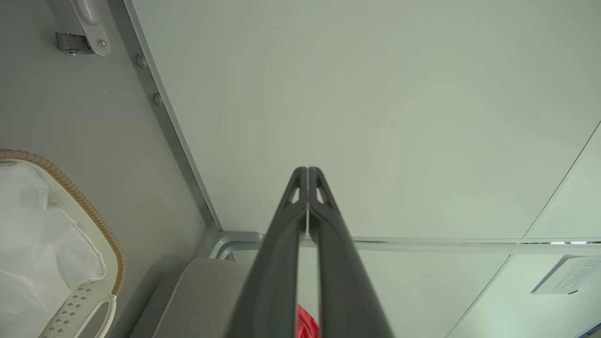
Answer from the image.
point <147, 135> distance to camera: 25.4 inches
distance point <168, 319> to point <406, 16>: 34.0 inches
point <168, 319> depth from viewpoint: 20.7 inches
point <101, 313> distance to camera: 13.9 inches
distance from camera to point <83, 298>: 14.3 inches
